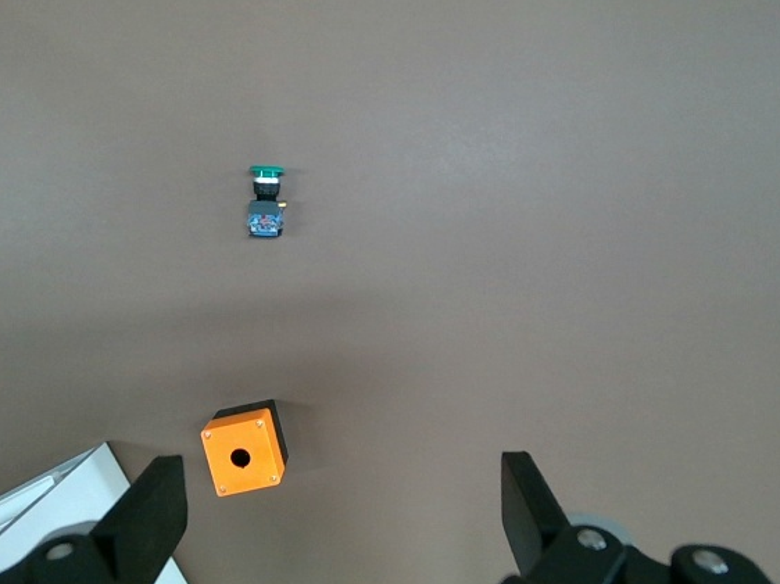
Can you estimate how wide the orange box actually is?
approx. 3.4 inches
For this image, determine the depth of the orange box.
approx. 23.4 inches
